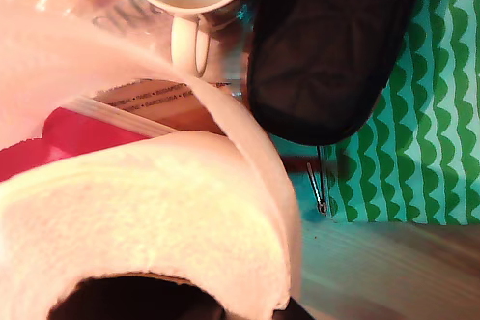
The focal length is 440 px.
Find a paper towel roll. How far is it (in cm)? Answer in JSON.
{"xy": [198, 207], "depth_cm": 10.1}
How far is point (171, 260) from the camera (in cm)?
10.6
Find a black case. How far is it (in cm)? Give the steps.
Position in the image: (331, 27)
Edge pixels: (253, 40), (394, 62)
Size in pixels = √((394 − 253)² + (62 − 40)²) = 143 px
Physical size ≈ 8.3 cm
Depth = focal length × physical size ÷ size in pixels = 440 × 8.3 ÷ 143 = 25.5 cm
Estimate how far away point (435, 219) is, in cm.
29.6
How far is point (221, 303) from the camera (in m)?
0.108
